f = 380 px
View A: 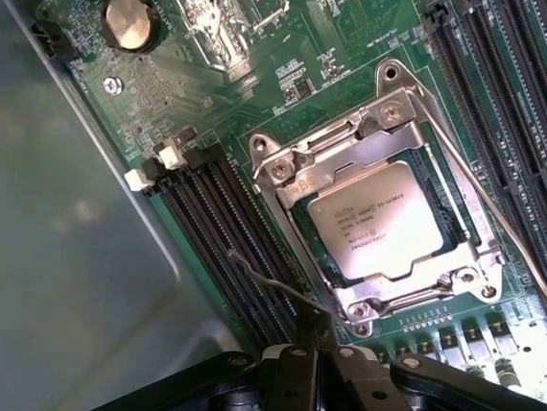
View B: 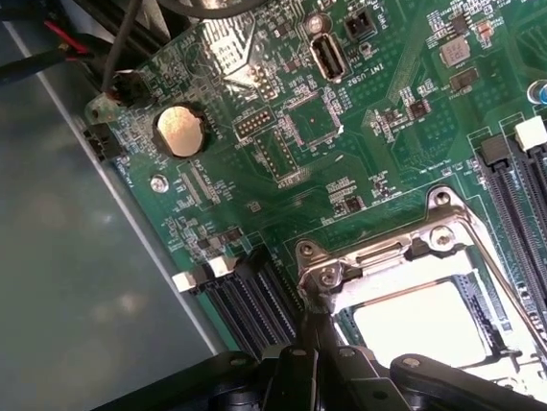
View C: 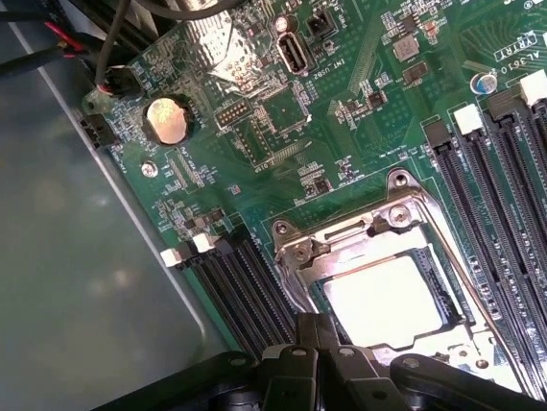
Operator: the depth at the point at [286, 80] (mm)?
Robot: 151 mm
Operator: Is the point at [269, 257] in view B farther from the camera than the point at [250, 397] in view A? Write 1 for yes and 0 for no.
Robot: 1
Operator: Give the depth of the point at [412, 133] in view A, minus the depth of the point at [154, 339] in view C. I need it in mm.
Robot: -40 mm
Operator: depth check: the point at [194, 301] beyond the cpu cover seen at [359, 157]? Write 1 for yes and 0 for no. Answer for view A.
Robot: 1
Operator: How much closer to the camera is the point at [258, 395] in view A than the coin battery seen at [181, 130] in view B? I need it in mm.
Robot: 50 mm
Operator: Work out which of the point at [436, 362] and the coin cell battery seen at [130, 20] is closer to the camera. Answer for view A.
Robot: the point at [436, 362]
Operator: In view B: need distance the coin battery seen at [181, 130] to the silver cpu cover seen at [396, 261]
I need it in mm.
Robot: 97 mm
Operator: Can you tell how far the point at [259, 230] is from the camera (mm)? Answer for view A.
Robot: 165 mm
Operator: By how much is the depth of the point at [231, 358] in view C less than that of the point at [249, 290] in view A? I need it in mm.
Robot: 71 mm
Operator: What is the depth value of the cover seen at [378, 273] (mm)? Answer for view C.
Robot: 157 mm
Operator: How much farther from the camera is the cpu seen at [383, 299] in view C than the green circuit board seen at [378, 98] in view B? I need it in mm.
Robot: 31 mm
